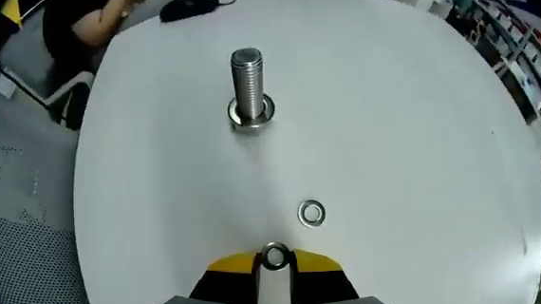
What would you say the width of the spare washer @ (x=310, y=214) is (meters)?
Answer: 0.020 m
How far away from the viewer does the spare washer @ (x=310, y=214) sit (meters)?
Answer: 0.135 m
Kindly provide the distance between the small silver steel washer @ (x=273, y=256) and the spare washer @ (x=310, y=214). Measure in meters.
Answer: 0.039 m
